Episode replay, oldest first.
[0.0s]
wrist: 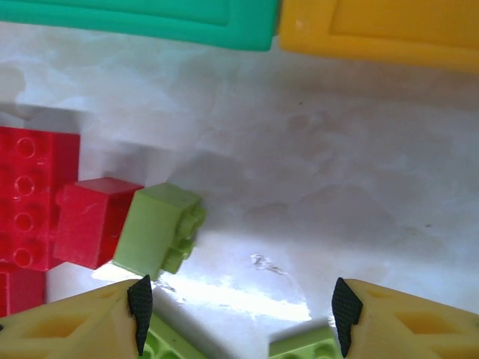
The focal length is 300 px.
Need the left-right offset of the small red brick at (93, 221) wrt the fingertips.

0.057 metres to the left

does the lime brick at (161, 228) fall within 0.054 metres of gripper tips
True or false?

true

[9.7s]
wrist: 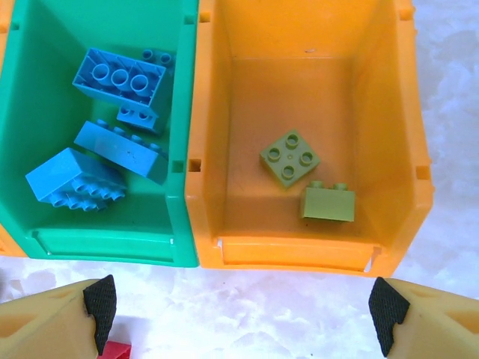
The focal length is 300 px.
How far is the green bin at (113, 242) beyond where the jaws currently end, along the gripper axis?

0.084 metres

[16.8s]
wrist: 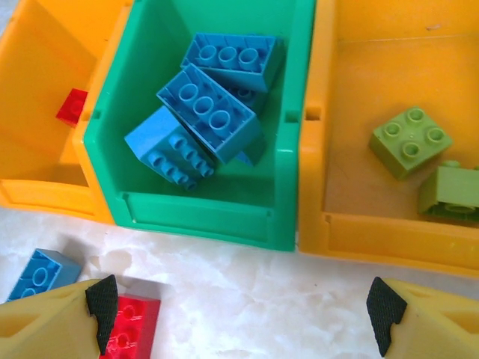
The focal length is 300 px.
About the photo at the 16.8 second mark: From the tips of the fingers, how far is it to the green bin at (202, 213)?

0.082 metres

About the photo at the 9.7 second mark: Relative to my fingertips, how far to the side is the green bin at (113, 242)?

0.081 metres to the left

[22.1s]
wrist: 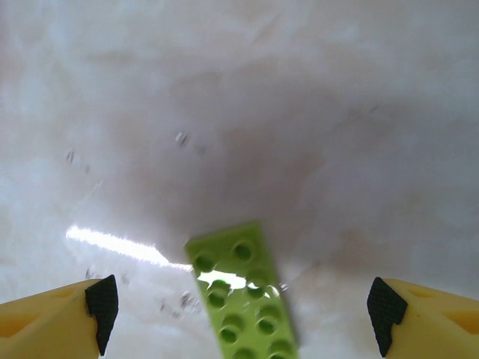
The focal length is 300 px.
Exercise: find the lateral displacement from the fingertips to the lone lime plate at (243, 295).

0.001 metres to the right

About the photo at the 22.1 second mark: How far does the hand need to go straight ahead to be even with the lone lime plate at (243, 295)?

0.021 metres

